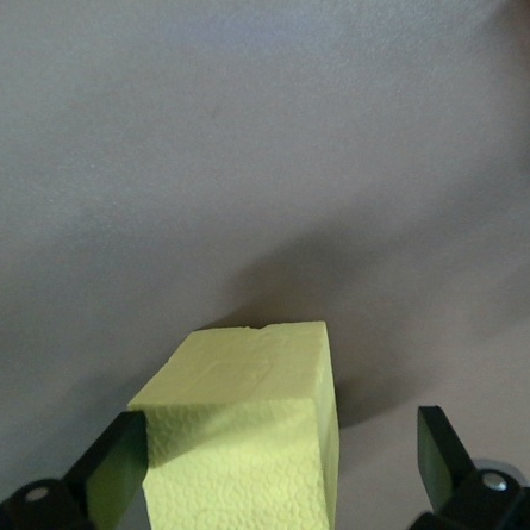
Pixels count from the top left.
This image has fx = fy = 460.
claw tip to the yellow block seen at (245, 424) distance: 3.0 cm
